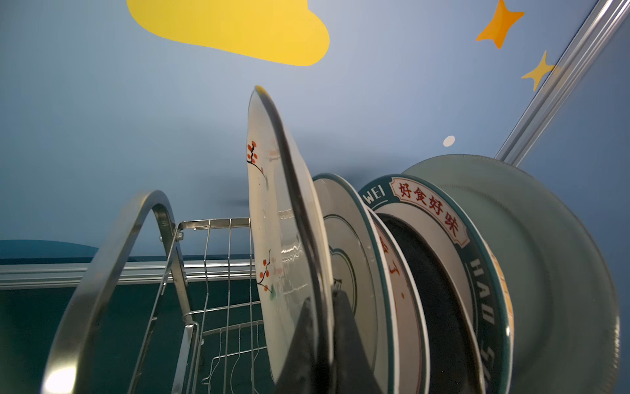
What is the distance between point (273, 71) and point (535, 311), measured point to point, in cm? Just the number.
37.8
Which object, point (535, 311) or point (260, 49), has more distance to the camera?
point (260, 49)
Could you tell me how far apart point (449, 236) and point (510, 118) really are, in cm? Just the number.
46.8
Which is farther from the spot the photo was taken from, point (273, 71) or point (449, 236)?
point (273, 71)
Measure how much further back point (510, 118) is relative to point (432, 266). Report lengths in cm. Just the number.
33.7
Tell me how far into the scene point (367, 199) sits, measured from the camera. Report lengths in cm. Just the number.
25.5
